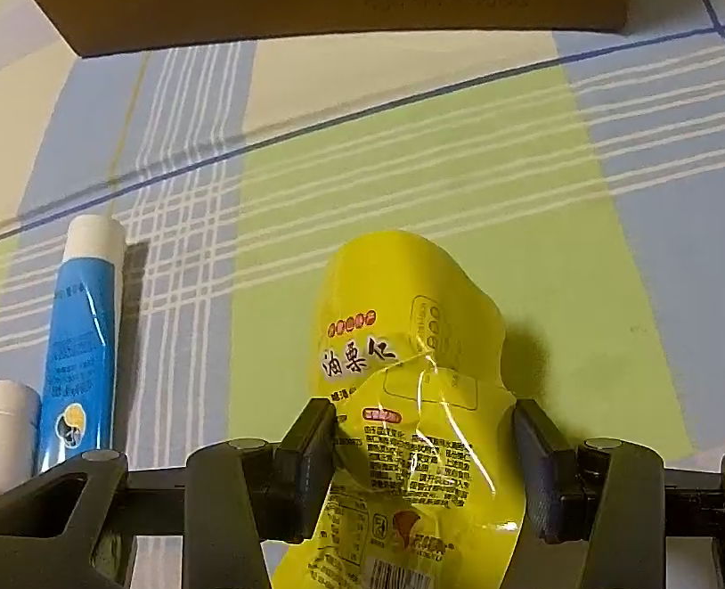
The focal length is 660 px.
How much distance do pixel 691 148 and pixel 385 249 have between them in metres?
0.144

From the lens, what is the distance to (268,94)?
31.4 centimetres

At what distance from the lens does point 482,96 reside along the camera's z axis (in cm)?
26.9

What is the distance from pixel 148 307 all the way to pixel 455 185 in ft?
0.450

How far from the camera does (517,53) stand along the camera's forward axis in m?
0.274

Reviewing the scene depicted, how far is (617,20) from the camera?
255mm

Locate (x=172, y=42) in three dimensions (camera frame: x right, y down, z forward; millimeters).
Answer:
(-114, -145, 360)

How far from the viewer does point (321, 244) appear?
0.851 feet

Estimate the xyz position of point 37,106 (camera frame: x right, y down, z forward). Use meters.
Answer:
(-0.217, -0.120, 0.391)

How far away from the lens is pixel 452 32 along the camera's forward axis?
0.965ft

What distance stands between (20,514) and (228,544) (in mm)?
31

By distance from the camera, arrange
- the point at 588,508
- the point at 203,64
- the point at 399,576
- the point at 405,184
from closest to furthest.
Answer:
the point at 588,508, the point at 399,576, the point at 405,184, the point at 203,64

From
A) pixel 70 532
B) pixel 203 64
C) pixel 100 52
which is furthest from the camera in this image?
pixel 100 52

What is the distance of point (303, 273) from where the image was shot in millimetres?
255

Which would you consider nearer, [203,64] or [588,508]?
[588,508]

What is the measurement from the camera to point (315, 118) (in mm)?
294

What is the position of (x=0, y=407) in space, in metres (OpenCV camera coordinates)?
(-0.148, 0.047, 0.242)

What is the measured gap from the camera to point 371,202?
0.261m

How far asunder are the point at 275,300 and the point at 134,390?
0.069 meters

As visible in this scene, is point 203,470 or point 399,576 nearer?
point 203,470

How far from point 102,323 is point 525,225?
0.169m

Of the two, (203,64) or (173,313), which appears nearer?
(173,313)

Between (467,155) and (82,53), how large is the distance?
284 millimetres
